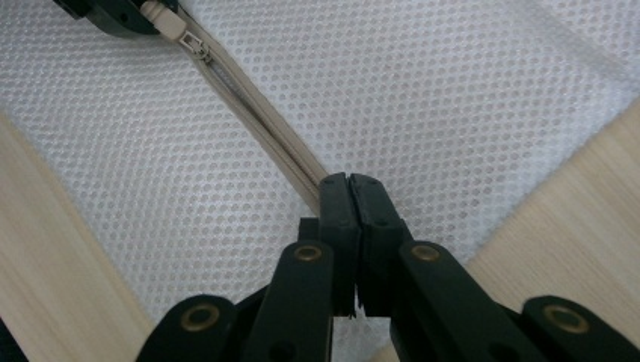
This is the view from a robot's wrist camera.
Tell me the distance from the viewpoint to the point at (x=160, y=284).
Answer: 12.8 cm
how far the point at (x=323, y=68) from the point at (x=196, y=219)
Answer: 7.9 cm
So how far is the point at (x=160, y=284) from the point at (x=254, y=65)?
Answer: 9.5 cm
What's the as-the-crow-flies distance from the point at (x=89, y=254) to the point at (x=355, y=347)?
Answer: 11.0 cm
Checking: how far is the point at (x=156, y=113) from my camera right now?
Answer: 13.6 cm
How far away from the viewer does the point at (x=355, y=347) sit?
Answer: 11.6 cm
